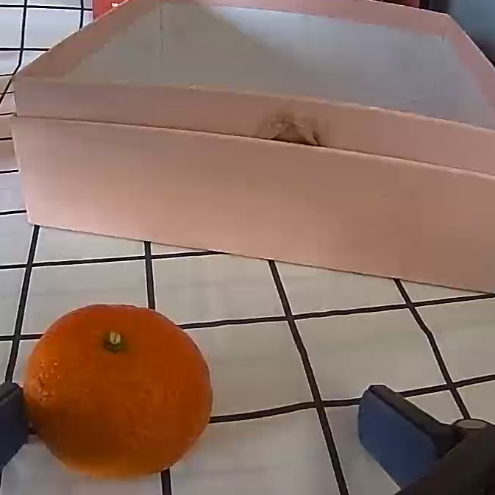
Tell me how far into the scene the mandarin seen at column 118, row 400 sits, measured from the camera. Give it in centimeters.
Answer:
I'd say 11.1 cm.
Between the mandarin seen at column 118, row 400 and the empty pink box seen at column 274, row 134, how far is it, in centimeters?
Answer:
It comes to 11.0 cm.
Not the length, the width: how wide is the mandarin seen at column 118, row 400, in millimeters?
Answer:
About 43 mm, judging by the image.
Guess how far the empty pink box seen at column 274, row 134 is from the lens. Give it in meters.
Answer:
I'd say 0.182 m.
